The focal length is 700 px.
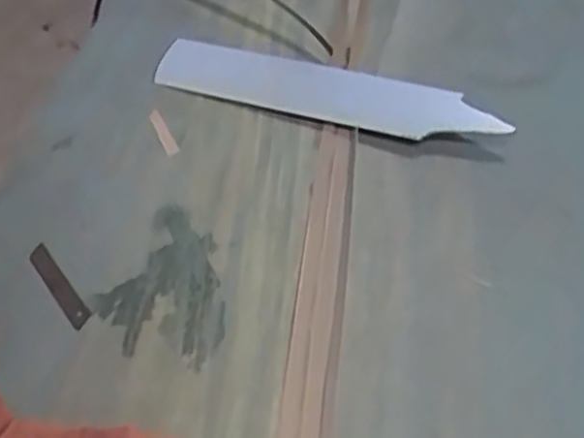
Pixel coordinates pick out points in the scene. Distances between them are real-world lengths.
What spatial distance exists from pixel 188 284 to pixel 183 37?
38.2cm

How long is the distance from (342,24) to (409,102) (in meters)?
0.152

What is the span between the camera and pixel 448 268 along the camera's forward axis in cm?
64.2

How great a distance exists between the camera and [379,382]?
21.77 inches

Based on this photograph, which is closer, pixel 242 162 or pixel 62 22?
pixel 242 162

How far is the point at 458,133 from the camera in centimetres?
72.8

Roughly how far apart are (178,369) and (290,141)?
278 millimetres

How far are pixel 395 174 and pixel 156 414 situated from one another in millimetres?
335

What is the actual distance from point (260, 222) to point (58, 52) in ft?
5.084

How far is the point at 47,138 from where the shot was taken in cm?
74.0

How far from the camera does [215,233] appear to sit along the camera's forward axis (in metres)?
0.665

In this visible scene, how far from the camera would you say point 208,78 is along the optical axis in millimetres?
817

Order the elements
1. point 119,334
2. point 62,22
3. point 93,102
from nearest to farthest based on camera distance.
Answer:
point 119,334 < point 93,102 < point 62,22

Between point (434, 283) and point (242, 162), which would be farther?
point (242, 162)

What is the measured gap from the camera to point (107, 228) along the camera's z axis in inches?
26.51

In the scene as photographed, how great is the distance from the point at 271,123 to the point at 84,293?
0.882ft

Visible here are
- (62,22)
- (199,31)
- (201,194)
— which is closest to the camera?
(201,194)

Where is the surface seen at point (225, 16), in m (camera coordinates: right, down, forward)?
(-0.085, -0.257, 0.893)

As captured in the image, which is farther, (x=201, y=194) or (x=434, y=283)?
(x=201, y=194)

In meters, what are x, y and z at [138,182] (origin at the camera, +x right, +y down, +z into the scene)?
(-0.153, -0.036, 0.703)

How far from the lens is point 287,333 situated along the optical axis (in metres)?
0.583

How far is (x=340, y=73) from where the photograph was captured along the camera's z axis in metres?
0.812

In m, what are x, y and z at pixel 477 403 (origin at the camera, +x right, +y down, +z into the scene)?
(0.149, 0.148, 0.556)
